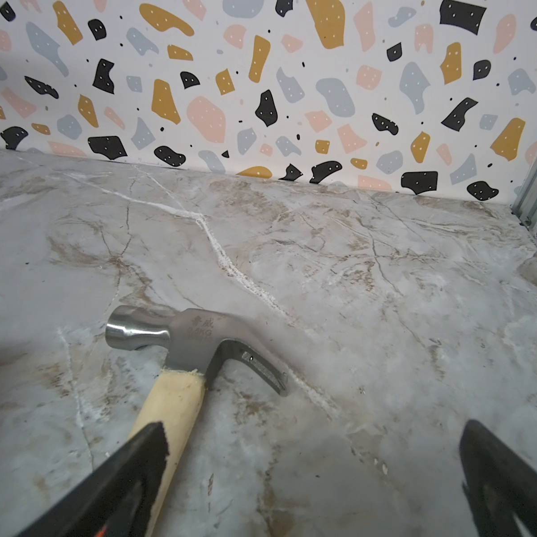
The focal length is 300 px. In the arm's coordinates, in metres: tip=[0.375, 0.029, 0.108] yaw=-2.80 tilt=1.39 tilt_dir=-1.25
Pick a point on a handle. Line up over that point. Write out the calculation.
Handle: pixel (172, 405)
Spot straight below the gripper: (299, 535)
Error right in the image ~ -0.076 m
Error up in the image ~ 0.048 m
Image right, in the arm's axes = (cos(yaw), sin(yaw)) = (cos(-2.80), sin(-2.80)) = (-0.942, -0.335)
Image up, in the arm's axes = (-sin(yaw), cos(yaw)) = (0.335, -0.942)
Move = error right * image right + error up * image up = -0.076 * (-0.942, -0.335) + 0.048 * (0.335, -0.942) = (0.088, -0.020) m
Goal = tip + move = (0.375, 0.029) + (0.088, -0.020) = (0.463, 0.009) m
Distance to move = sqrt(0.088**2 + (-0.020)**2) = 0.090 m
Lined up already (within 0.02 m)? 0.090 >= 0.02, so no
